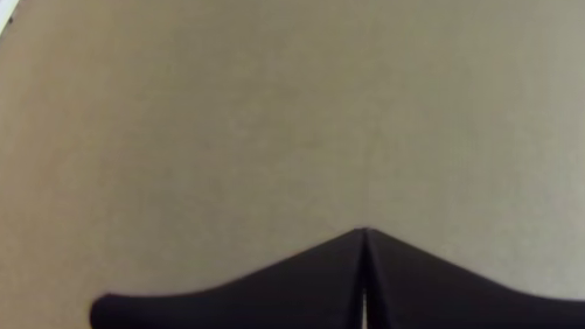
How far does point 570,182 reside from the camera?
0.890ft

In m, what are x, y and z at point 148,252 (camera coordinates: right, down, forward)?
(-0.084, 0.051, 0.220)

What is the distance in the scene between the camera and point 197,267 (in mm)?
221

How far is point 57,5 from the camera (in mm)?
258

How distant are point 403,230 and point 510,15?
9.33 inches

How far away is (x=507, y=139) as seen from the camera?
27.4 cm

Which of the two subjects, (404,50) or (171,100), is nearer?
(171,100)

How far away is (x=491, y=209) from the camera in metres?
0.255

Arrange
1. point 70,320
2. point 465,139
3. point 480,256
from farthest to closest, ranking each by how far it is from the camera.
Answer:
point 465,139 > point 480,256 > point 70,320

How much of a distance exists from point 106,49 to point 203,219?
13.7 centimetres

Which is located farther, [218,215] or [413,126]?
[413,126]

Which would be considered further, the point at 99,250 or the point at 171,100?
the point at 171,100

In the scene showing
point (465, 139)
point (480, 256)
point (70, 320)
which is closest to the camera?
point (70, 320)

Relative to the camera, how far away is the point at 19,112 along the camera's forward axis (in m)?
0.231

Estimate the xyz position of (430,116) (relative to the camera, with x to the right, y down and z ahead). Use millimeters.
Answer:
(97, -34, 270)

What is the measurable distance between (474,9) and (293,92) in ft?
0.621

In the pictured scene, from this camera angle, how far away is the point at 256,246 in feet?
0.751

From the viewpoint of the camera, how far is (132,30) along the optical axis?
25.9cm

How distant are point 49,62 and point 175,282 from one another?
0.575 ft

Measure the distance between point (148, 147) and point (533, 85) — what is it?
11.96 inches

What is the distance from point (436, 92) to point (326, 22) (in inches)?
3.79

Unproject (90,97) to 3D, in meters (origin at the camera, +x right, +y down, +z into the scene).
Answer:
(-0.136, -0.041, 0.241)

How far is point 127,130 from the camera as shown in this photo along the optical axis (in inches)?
9.41
